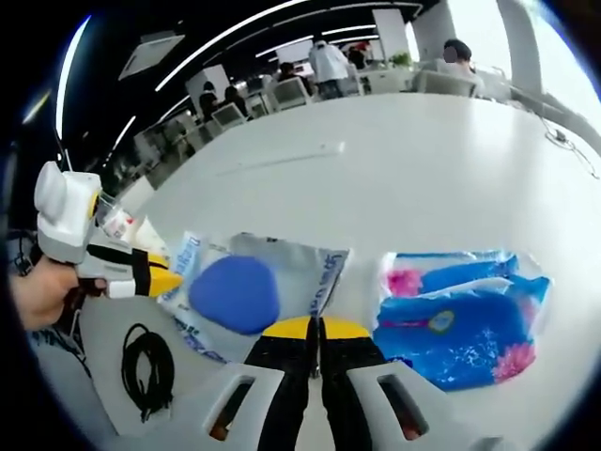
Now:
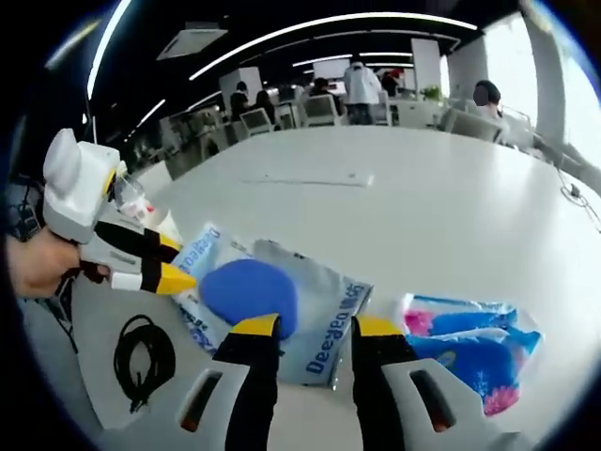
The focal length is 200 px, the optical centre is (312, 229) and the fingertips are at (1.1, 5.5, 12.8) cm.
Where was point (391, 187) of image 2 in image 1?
[364, 151]
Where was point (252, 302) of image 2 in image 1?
[236, 298]
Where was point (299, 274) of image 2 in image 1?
[275, 259]
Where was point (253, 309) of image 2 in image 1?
[239, 305]
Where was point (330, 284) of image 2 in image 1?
[306, 260]
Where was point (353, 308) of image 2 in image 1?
[329, 283]
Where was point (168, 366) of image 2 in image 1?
[169, 375]
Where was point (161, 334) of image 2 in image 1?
[157, 340]
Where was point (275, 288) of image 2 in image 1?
[254, 279]
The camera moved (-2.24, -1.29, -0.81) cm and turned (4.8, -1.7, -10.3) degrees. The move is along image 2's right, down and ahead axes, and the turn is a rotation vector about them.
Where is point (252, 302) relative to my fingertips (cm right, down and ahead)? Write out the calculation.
In image 1: (236, 298)
Lens distortion: too large to triangulate
Estimated depth ≈ 17.3 cm
Right of the camera ≈ -5.7 cm
Down from the camera ≈ 6.9 cm
From the fingertips = (right, down, depth) - fingertips = (-5.7, 6.9, 17.3) - (1.1, 5.5, 12.8) = (-6.8, 1.4, 4.5) cm
Between the fingers? no
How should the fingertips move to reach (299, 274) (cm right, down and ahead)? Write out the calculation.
In image 1: (275, 259)
Lens distortion: small
With the camera's turn undone = (275, 259) rotated by (-4.8, 1.7, 10.3) degrees = (274, 269)
Shift in x = 274 - 299 = -25 px
Pixels from centre = 274 - 312 = -38 px
Depth = (focal length * move right - pixels from centre * move ahead) / shift = (200 * (-2.24) - (-38) * (-0.81)) / (-25) = (-448 - 30.78) / (-25) = -478.78 / (-25) = 19.2 cm
Right of the camera ≈ -1.3 cm
Down from the camera ≈ 4.5 cm
From the fingertips = (right, down, depth) - fingertips = (-1.3, 4.5, 19.2) - (1.1, 5.5, 12.8) = (-2.4, -1.0, 6.4) cm
Between the fingers? no
